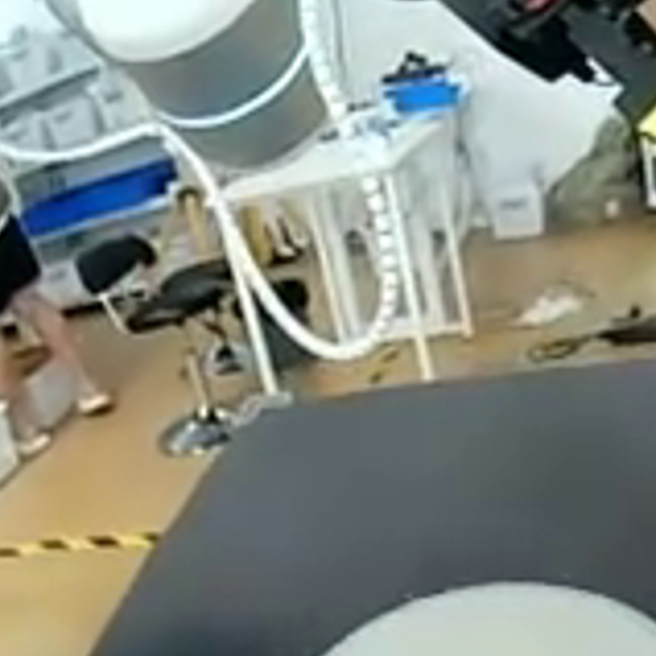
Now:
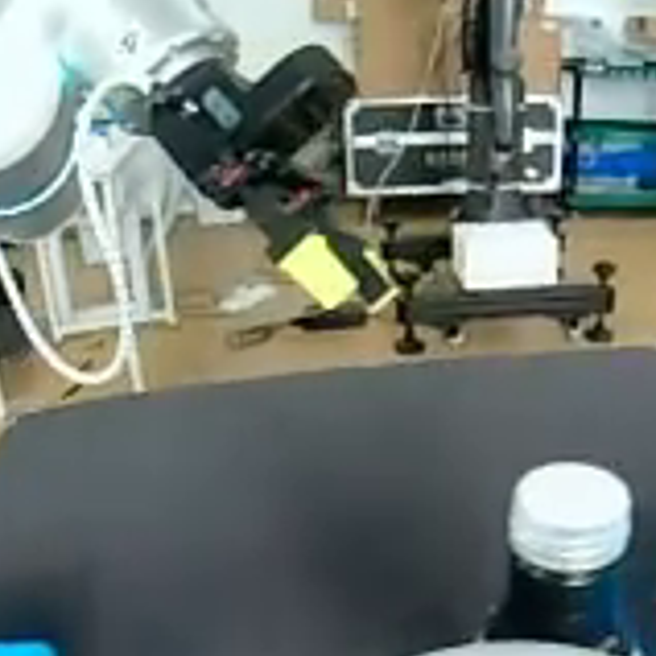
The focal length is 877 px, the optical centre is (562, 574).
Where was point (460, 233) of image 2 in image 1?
out of view
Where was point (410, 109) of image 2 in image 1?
out of view
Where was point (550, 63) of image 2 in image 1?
out of view
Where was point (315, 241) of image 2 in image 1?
out of view
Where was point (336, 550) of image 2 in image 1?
out of view
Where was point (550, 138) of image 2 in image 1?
out of view
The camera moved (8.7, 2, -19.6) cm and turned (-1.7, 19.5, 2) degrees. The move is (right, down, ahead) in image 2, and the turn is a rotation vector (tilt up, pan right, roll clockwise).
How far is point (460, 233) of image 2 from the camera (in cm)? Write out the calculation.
Same point in image 1: out of view, so can't triangulate
Depth ≈ 254.7 cm
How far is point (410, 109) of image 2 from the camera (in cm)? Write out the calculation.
Same point in image 1: out of view, so can't triangulate
Depth ≈ 327.3 cm
